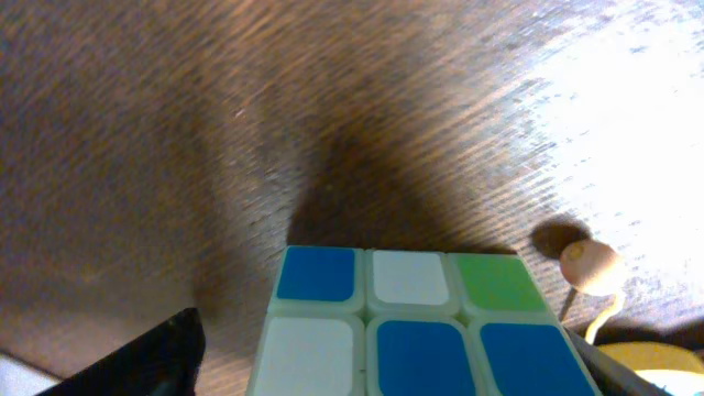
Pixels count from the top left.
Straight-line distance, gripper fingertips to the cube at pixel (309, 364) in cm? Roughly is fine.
4 cm
